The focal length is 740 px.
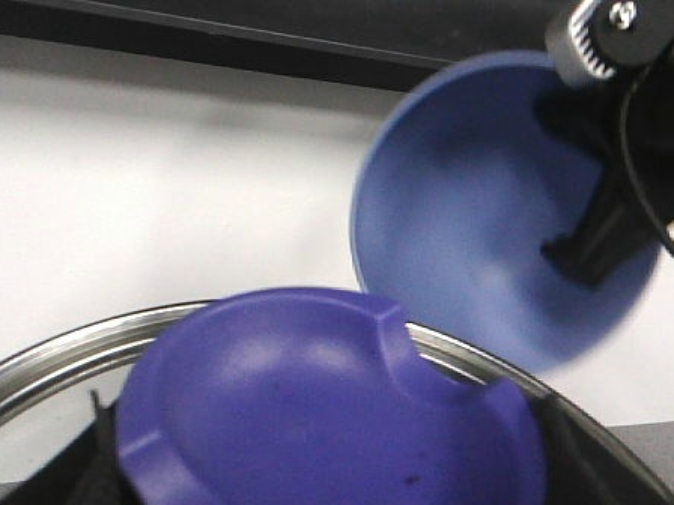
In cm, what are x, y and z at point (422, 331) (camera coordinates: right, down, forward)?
(2.3, 2.1, 19.9)

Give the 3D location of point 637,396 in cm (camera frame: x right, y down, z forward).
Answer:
(28.9, 13.8, 72.1)

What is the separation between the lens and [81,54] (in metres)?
0.445

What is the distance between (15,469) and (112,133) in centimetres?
24.2

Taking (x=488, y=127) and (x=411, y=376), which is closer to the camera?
(x=411, y=376)

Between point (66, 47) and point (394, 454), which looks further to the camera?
point (66, 47)

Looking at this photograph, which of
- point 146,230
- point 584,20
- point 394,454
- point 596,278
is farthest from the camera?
point 146,230

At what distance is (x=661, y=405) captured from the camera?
0.737 metres

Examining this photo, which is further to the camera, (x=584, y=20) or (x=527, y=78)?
(x=527, y=78)

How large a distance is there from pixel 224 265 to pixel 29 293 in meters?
0.127

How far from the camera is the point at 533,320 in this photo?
0.363m

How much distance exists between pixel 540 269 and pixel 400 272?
7.1 centimetres

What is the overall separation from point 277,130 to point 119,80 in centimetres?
10.8

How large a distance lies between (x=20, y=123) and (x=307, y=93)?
0.601 ft

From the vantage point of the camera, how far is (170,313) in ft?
0.632

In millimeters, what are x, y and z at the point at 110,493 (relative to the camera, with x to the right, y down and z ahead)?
(-26, 28, 88)

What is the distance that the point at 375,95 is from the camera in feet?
1.737

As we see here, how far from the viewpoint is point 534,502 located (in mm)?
95

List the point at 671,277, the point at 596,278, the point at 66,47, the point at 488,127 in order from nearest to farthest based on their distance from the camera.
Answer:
the point at 596,278, the point at 488,127, the point at 66,47, the point at 671,277

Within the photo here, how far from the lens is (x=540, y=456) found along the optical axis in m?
0.100

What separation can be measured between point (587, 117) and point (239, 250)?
0.278m

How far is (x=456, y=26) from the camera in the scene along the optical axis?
490mm

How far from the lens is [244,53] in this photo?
1.362 feet
